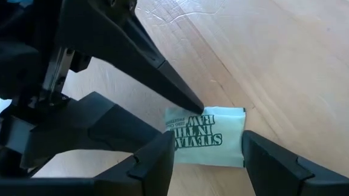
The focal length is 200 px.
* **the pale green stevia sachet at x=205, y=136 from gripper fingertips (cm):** 0.5
